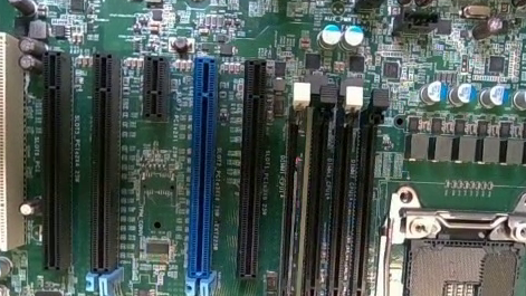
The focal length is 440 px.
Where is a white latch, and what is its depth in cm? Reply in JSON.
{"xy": [303, 95], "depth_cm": 17.0}
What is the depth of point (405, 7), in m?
0.184
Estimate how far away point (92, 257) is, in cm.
18.1
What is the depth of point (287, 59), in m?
0.186
